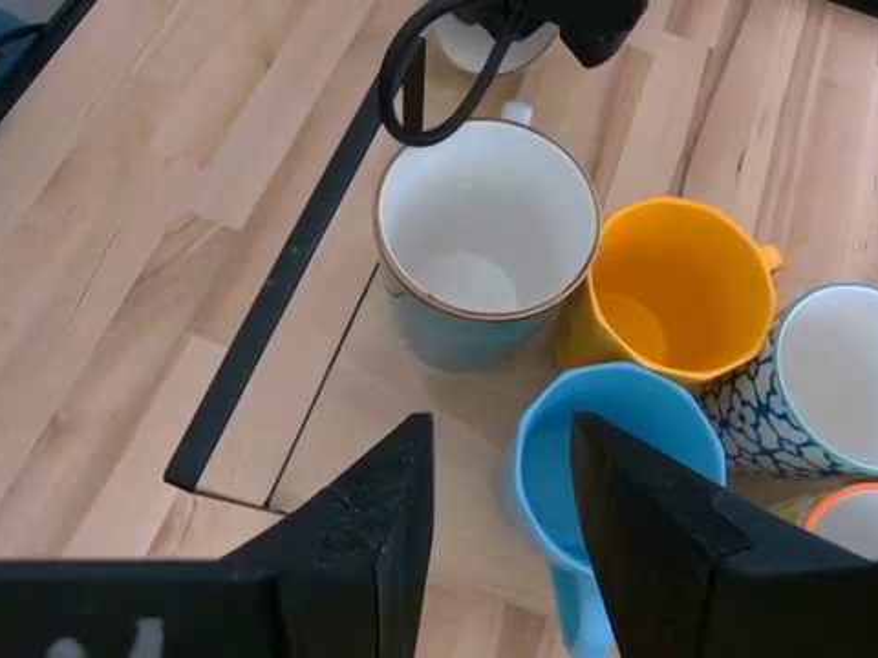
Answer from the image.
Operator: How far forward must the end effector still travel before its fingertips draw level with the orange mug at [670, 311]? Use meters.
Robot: 0.232
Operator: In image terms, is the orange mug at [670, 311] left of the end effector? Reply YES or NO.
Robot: NO
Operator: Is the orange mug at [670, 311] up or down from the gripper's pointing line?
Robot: down
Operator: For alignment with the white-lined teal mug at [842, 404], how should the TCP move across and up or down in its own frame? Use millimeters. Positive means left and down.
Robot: [-155, 62]
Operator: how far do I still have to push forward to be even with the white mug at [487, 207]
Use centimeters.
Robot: 18.4
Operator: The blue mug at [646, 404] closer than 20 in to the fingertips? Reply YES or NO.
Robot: YES
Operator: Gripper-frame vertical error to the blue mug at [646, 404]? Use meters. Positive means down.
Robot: 0.070
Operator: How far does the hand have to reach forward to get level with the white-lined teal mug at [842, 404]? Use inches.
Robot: 5.1
